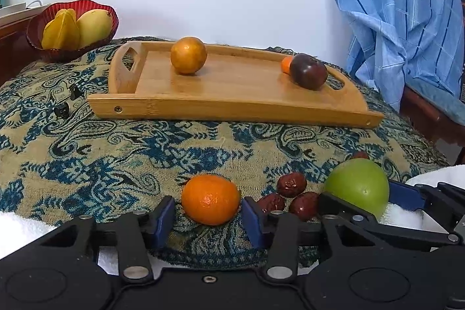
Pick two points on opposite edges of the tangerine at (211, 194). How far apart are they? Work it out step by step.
True span ≈ 3.3 cm
Edges: (201, 223), (218, 176)
Span in the image = √((218 - 201)² + (223 - 176)²) = 50 px
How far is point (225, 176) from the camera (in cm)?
20.1
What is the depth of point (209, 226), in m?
0.158
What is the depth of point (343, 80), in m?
0.355
